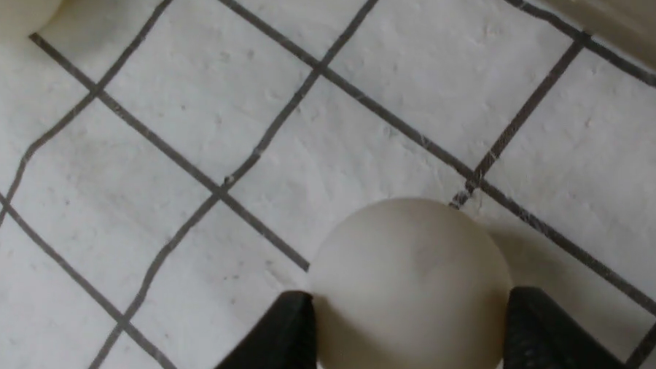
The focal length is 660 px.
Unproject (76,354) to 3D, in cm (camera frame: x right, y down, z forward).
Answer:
(-6.0, 4.1, 16.7)

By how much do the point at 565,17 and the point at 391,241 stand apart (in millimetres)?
69

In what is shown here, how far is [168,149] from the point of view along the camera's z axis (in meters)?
0.17

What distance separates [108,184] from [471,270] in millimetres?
100

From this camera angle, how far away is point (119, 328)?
16.4 centimetres

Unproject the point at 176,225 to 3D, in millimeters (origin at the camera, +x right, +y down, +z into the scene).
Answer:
(-36, 10, 164)

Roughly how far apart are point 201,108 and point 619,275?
105mm

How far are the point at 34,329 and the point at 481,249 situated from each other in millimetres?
116

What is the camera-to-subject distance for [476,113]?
0.479 ft

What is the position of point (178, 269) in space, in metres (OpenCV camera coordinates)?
(-0.035, 0.020, 0.162)

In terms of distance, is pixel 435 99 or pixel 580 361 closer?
pixel 580 361

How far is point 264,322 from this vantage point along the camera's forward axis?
0.10m

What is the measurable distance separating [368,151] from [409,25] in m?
0.03

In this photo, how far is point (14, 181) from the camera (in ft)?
0.59

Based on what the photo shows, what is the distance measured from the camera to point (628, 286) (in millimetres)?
130

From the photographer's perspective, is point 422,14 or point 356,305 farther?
point 422,14

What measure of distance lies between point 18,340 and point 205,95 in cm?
7.6

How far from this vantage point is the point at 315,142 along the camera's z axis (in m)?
0.16

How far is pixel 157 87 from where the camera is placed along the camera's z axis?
0.567 feet

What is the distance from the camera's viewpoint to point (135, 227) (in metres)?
0.17

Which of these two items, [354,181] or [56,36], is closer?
[354,181]

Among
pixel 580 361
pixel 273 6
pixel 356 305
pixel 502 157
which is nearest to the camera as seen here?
pixel 580 361

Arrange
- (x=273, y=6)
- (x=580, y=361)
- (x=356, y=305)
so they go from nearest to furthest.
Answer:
(x=580, y=361) < (x=356, y=305) < (x=273, y=6)
